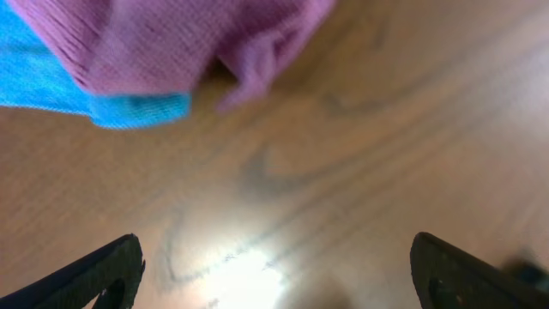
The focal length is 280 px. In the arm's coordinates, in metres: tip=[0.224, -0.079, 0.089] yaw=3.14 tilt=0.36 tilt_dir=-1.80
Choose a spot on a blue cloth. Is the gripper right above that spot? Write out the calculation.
Blue cloth: at (39, 87)
Spot straight below the gripper: (260, 190)
Error right in the image ≈ -0.139 m
Error up in the image ≈ 0.069 m
Image right, in the arm's axes = (cos(yaw), sin(yaw)) = (cos(3.14), sin(3.14)) = (-1.000, 0.002)
Image up, in the arm's axes = (-sin(yaw), cos(yaw)) = (-0.002, -1.000)
Move = error right × image right + error up × image up = -0.139 × (-1.000, 0.002) + 0.069 × (-0.002, -1.000) = (0.139, -0.069) m
Target = tip + move = (0.224, -0.079) + (0.139, -0.069) = (0.363, -0.148) m
Length of the move = √(0.139² + (-0.069)²) = 0.155 m
Lined up (within 0.02 m)? 0.155 ≥ 0.02, so no
